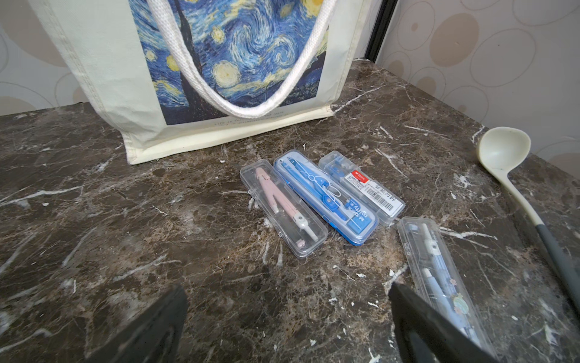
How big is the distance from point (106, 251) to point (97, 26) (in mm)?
198

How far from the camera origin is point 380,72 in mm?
574

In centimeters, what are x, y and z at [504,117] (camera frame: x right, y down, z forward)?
(50.1, -13.7, 46.6)

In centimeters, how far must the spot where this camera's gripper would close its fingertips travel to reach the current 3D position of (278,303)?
11.8

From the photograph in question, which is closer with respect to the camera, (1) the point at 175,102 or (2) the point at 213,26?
(2) the point at 213,26

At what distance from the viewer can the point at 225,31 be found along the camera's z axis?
0.199 m

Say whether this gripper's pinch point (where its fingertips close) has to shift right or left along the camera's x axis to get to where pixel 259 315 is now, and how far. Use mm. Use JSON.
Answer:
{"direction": "left", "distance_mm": 26}

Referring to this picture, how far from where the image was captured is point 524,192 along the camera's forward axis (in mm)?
323

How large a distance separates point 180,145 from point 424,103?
20.91 inches

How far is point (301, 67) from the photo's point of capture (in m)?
0.207

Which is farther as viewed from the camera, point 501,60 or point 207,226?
point 501,60

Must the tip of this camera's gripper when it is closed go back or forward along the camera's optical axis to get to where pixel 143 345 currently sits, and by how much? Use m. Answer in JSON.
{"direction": "back", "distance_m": 0.028}

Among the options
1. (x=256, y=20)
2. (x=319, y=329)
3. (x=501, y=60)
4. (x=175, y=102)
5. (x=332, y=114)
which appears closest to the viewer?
(x=319, y=329)

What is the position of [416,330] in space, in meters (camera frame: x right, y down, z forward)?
(0.049, 0.053, 0.077)

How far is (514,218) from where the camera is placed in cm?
28.7

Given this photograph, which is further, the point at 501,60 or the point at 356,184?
the point at 501,60

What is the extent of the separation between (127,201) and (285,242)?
0.200 m

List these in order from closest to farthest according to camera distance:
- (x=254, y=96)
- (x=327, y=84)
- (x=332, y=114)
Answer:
(x=254, y=96), (x=327, y=84), (x=332, y=114)

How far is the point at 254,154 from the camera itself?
32.2cm

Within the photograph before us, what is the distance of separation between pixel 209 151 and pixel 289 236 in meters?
0.185

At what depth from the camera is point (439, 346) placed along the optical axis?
65 millimetres

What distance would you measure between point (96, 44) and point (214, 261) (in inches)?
8.59

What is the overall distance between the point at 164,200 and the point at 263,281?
158 mm

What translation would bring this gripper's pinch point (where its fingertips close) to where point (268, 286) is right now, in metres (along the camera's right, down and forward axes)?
(-0.019, 0.050, 0.110)

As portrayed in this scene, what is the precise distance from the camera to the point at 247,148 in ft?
1.079

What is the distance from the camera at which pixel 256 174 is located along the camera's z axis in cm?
27.8

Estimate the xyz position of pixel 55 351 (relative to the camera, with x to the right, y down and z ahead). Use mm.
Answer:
(-186, 127, 161)
